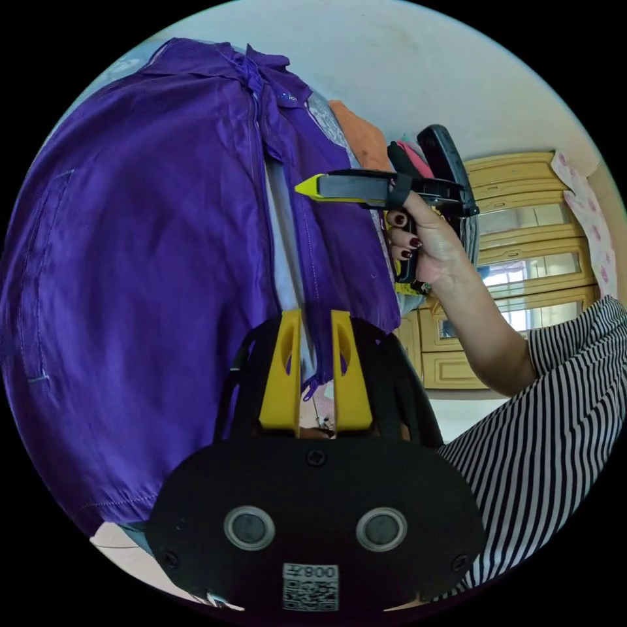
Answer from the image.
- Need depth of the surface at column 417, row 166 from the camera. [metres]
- 0.725 metres
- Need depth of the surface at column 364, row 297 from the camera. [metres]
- 0.347 metres
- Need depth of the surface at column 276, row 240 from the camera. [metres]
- 0.191 metres
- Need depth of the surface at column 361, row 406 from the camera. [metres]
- 0.068 metres
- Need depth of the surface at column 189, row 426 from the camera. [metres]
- 0.106 metres
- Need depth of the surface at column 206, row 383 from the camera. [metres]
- 0.125 metres
